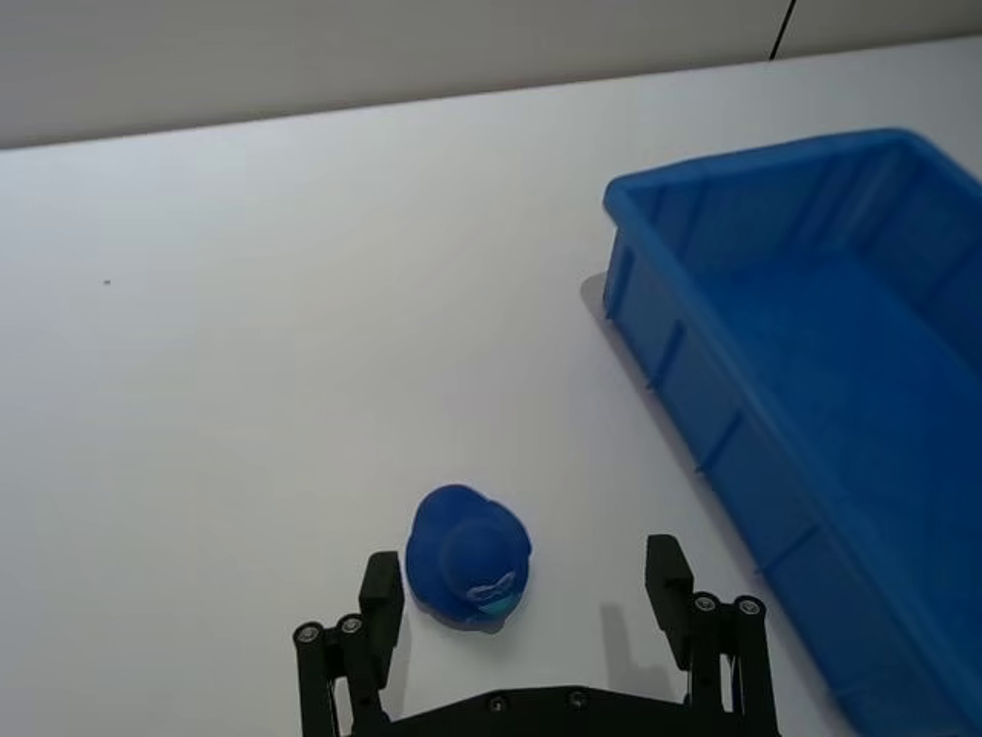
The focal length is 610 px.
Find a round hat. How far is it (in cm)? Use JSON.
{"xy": [468, 553], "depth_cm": 20.2}
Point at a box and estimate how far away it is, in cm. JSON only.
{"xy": [721, 171], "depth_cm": 27.5}
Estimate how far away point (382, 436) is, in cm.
26.1
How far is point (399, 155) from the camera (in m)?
0.38
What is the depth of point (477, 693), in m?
0.20
